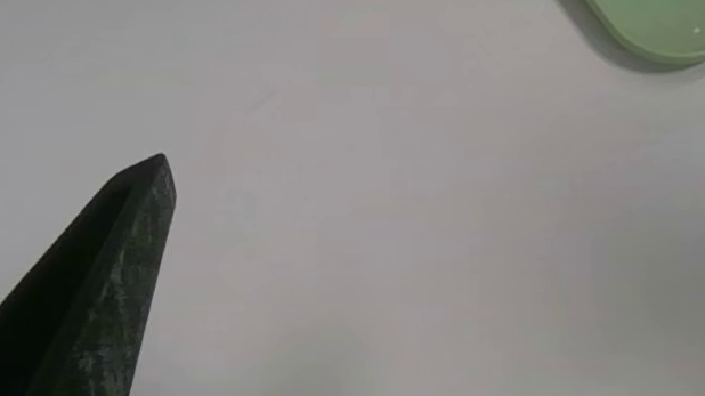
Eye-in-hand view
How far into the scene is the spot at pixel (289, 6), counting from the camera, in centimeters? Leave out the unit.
36
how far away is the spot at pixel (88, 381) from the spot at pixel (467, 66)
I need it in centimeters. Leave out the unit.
27
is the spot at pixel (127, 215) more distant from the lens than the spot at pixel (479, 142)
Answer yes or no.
no
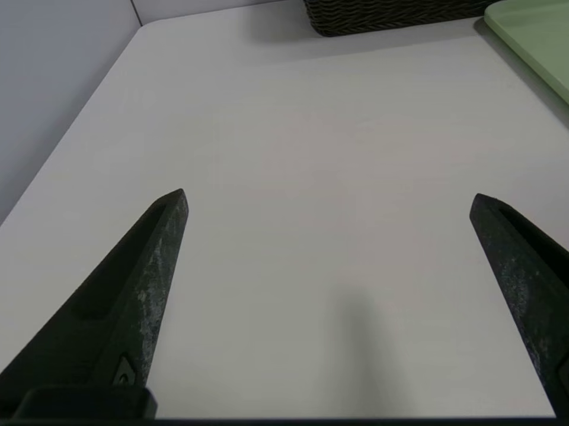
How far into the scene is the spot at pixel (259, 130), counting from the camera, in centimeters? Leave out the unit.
32
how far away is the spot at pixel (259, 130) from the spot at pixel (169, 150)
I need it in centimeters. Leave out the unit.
8
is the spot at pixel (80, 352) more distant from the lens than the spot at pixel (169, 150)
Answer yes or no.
no
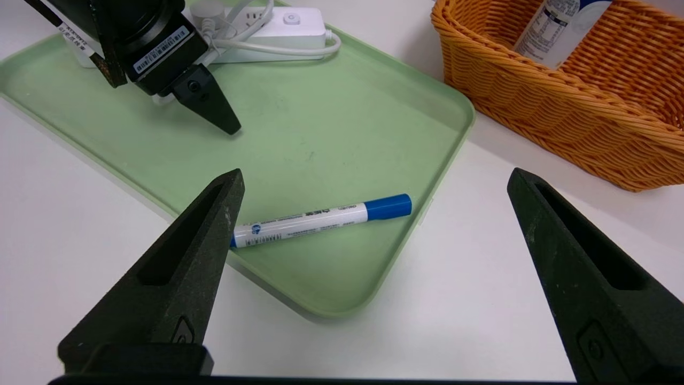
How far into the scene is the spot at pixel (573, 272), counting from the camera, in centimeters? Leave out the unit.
8
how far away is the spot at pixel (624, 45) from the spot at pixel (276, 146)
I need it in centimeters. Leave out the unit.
39
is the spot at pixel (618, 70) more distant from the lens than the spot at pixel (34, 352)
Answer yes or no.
yes
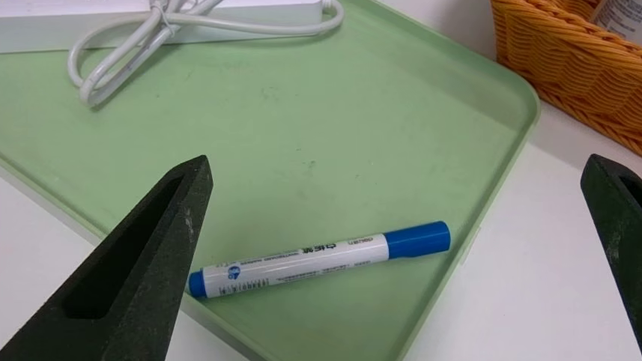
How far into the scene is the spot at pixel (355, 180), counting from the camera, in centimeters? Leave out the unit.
31
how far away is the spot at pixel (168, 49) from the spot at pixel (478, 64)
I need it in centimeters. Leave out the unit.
23
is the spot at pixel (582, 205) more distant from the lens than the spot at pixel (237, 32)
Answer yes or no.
no
